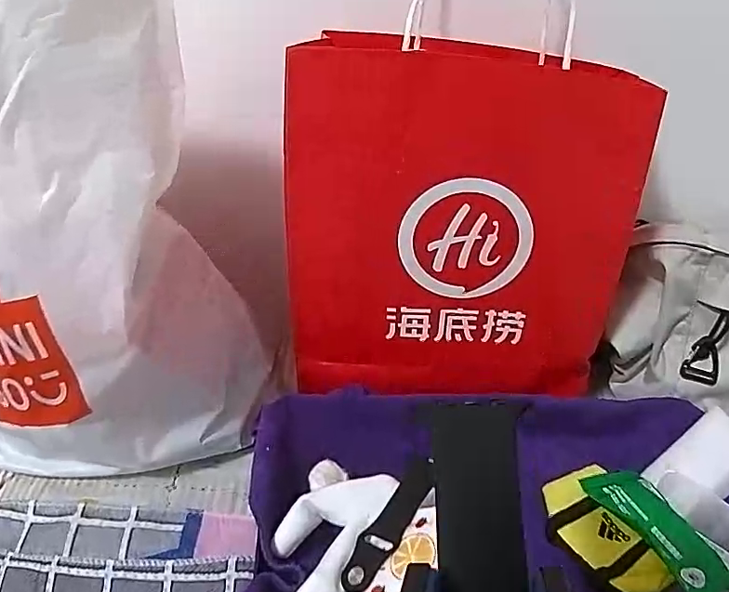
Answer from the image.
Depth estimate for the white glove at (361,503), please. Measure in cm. I'd say 31.4 cm.
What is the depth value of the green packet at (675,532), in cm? Roughly 29.2 cm.
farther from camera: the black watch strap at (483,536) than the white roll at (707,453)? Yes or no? no
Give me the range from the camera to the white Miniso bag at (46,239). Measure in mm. The white Miniso bag at (46,239) sits about 262 mm away.
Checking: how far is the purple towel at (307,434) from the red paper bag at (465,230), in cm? Around 17.5 cm.
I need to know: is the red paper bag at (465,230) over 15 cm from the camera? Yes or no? yes
